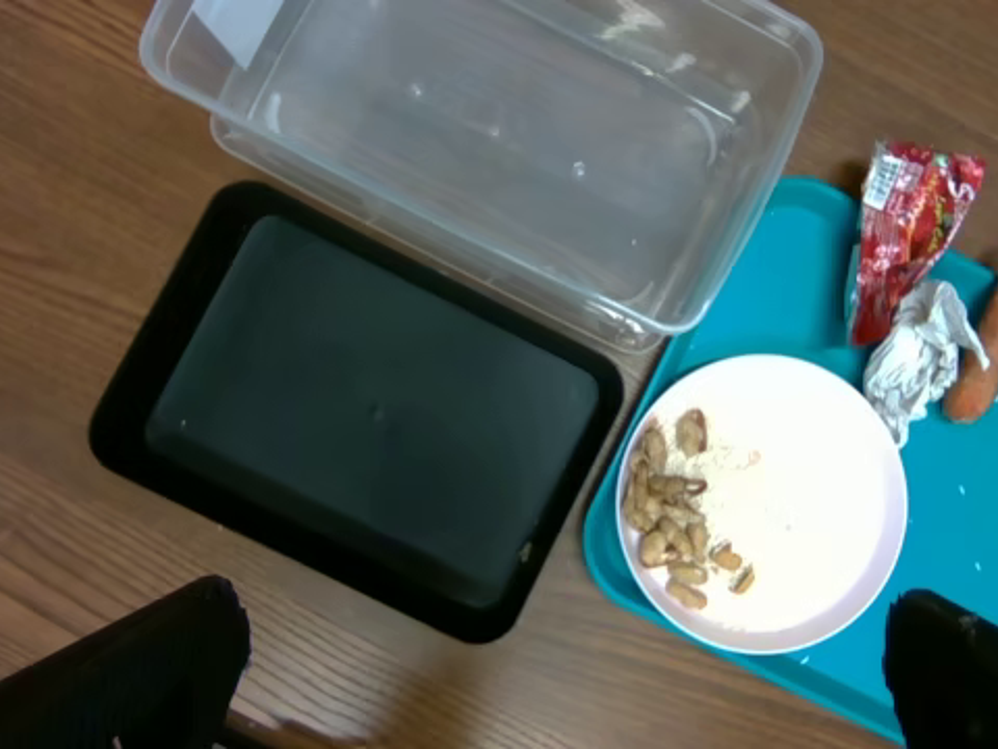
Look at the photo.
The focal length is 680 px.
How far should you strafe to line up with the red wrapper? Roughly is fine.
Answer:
0.22 m right
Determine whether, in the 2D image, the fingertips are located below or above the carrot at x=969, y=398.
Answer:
below
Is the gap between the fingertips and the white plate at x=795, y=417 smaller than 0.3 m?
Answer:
no
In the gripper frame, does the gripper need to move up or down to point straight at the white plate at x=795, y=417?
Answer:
down
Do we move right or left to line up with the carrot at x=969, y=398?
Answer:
right
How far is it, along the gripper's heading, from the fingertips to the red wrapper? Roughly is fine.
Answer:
0.36 m
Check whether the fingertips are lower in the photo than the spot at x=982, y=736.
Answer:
no
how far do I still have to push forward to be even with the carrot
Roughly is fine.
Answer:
0.31 m
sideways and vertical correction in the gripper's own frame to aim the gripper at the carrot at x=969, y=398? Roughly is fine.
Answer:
0.26 m right; 0.13 m down
